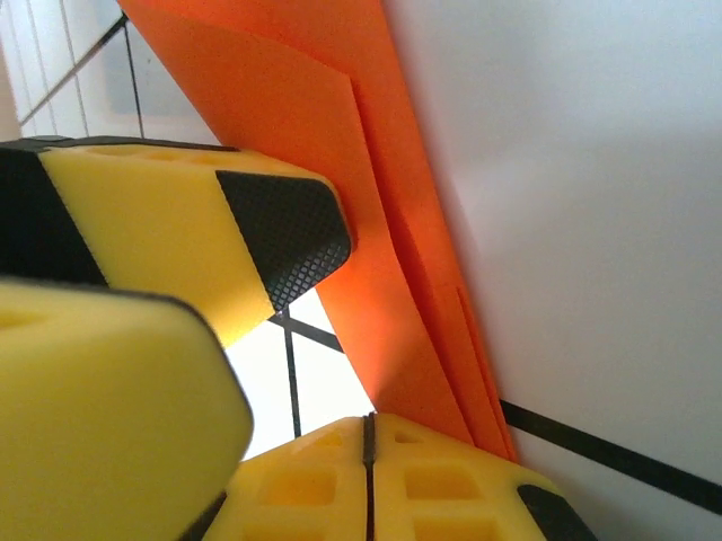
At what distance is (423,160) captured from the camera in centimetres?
7.3

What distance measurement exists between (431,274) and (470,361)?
0.62 inches

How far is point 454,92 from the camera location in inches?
2.71

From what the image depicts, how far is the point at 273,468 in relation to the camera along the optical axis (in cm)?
6.9

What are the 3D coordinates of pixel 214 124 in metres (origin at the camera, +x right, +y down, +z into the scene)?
(-0.035, -0.036, 0.106)

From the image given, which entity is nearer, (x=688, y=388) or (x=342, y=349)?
(x=688, y=388)

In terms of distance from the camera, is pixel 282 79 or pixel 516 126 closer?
pixel 516 126

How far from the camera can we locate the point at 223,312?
0.230 ft

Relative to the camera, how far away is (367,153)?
77mm

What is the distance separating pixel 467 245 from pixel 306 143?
3.7cm

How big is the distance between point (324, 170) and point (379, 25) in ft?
0.087

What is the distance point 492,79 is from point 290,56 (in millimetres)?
39

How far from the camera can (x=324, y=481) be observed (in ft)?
0.231

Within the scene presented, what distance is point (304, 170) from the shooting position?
3.43 inches

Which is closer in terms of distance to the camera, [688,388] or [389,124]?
[688,388]

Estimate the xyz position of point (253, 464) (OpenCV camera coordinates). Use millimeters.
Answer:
(-17, 30, 70)

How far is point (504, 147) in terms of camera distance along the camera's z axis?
64 mm
